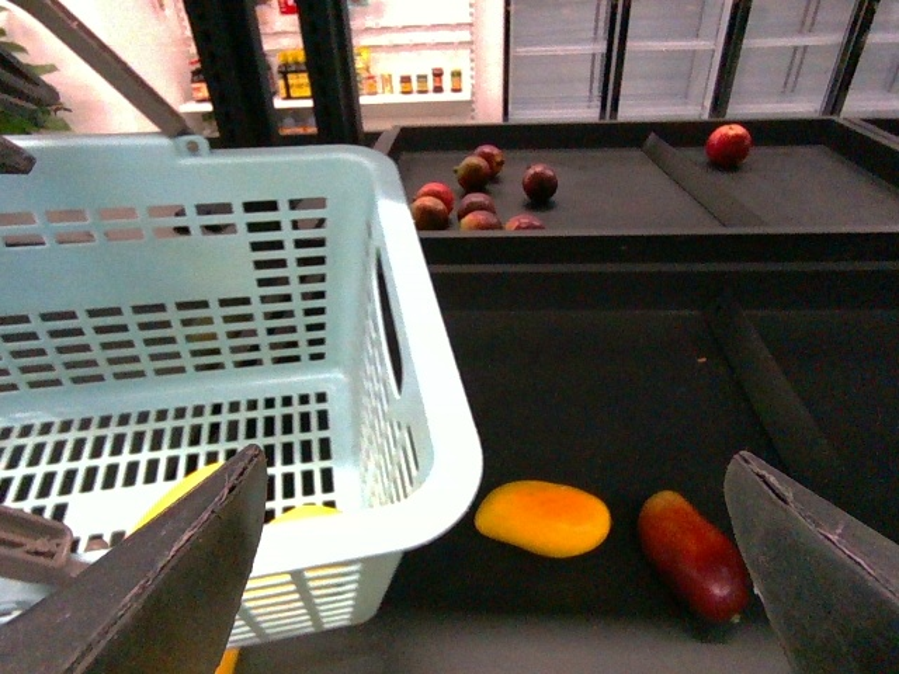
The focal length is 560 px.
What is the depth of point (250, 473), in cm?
9.1
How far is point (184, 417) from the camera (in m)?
0.426
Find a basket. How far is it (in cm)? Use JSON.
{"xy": [207, 302], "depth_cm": 40.4}
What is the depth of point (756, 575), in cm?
9.0
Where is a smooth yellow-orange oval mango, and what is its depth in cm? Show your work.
Pixel: (548, 518)
Endpoints: (535, 552), (552, 483)
Size in pixels = √((552 − 535)² + (552 − 483)²) = 71 px
True size ≈ 6.0 cm
Distance = focal length × true size ÷ size in pixels = 560 × 6.0 ÷ 71 = 47.3 cm
